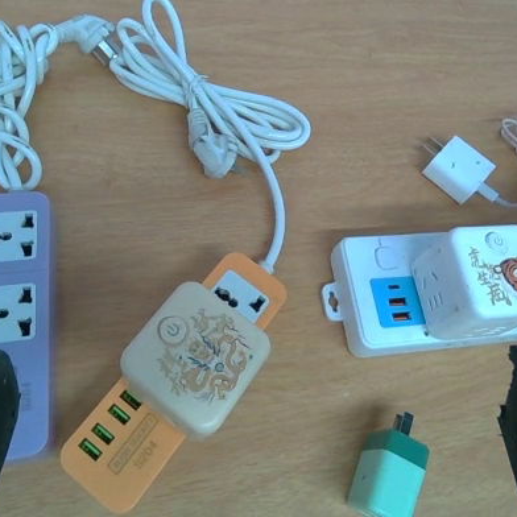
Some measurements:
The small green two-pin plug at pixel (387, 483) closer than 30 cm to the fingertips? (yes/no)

yes

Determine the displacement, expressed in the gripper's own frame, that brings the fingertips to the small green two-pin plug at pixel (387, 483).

right by 7.0 cm, then down by 19.0 cm, then forward by 11.3 cm

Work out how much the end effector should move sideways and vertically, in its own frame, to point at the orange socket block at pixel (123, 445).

left by 7.2 cm, then down by 16.7 cm

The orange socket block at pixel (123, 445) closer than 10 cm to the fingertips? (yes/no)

no

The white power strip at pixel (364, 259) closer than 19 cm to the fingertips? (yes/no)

no

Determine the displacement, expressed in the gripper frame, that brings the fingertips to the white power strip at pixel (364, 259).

right by 7.3 cm, then down by 12.2 cm, then forward by 23.2 cm

